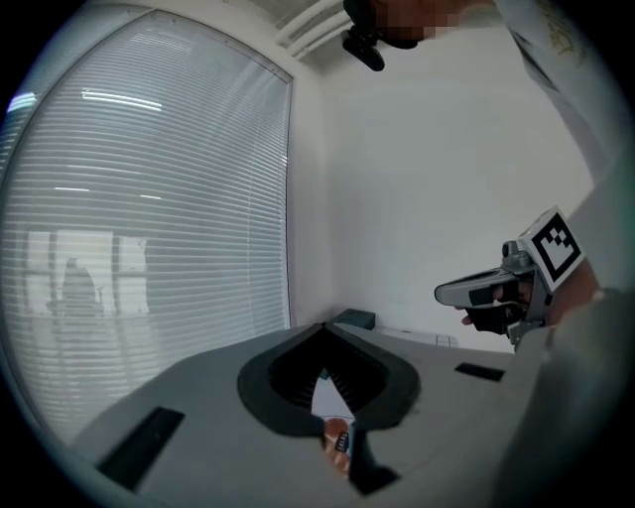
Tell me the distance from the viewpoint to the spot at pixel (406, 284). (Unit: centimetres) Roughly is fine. The camera is 57 cm from the spot at pixel (406, 284).
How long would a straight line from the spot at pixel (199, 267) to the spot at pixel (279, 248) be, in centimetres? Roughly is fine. Roughly 30 cm in a straight line.
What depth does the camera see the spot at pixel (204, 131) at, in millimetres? 342 mm, roughly.
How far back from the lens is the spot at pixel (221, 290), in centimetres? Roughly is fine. Roughly 41 cm from the viewpoint.
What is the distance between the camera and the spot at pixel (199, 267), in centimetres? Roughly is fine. It's about 36 cm away.
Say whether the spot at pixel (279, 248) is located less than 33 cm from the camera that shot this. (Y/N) N.
